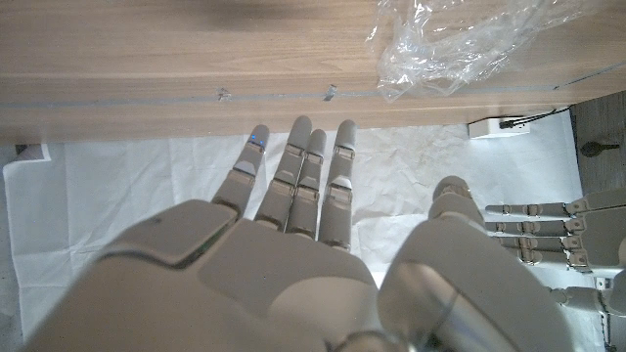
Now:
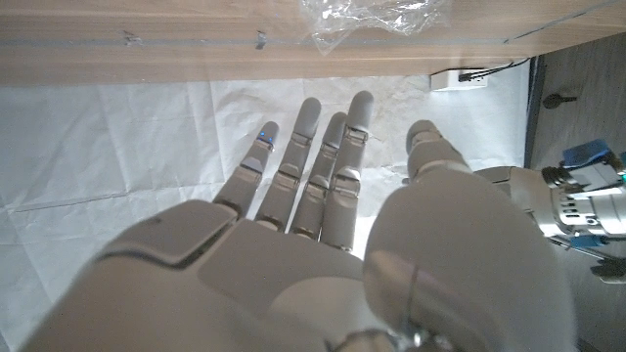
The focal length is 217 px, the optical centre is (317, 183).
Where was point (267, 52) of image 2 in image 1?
[330, 104]
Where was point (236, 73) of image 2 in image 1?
[290, 125]
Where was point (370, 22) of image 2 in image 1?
[438, 73]
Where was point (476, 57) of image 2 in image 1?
[516, 105]
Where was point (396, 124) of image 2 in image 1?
[439, 170]
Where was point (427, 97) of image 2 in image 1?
[467, 144]
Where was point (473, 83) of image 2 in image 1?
[515, 130]
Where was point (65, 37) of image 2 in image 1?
[172, 95]
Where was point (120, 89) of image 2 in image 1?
[187, 141]
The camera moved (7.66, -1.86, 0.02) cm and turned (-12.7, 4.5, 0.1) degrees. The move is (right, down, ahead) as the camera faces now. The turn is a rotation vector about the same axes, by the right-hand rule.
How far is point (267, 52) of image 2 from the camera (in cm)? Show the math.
Match in image 1: (330, 104)
Lens distortion: small, but non-square pixels can throw off triangulation
Depth: about 37.5 cm
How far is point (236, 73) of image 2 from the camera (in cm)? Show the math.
Match in image 1: (290, 125)
Lens distortion: small, but non-square pixels can throw off triangulation
Depth: about 50.5 cm
